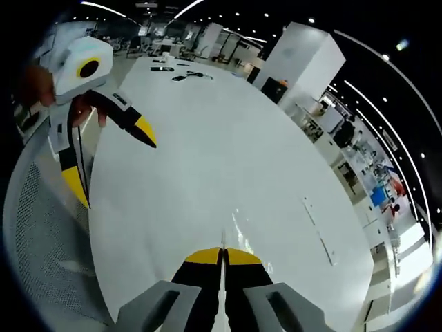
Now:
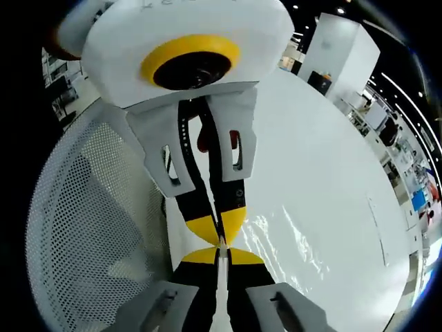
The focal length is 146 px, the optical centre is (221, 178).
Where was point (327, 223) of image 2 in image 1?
[237, 223]
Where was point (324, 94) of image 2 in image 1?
[278, 99]
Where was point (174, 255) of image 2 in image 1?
[92, 243]
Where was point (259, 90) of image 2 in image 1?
[194, 97]
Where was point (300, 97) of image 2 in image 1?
[240, 102]
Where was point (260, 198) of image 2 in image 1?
[162, 199]
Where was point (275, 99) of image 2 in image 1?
[208, 106]
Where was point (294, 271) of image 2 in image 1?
hidden
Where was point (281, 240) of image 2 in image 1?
[179, 237]
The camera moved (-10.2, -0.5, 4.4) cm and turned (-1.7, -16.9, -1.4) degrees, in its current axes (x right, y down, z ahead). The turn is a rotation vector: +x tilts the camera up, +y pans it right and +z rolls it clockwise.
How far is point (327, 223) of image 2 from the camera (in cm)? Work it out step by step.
Same point in image 1: (237, 223)
Lens distortion: too large to triangulate
Depth ≈ 23.8 cm
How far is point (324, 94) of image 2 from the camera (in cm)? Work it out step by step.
Same point in image 1: (278, 99)
Lens distortion: too large to triangulate
Depth ≈ 160.5 cm
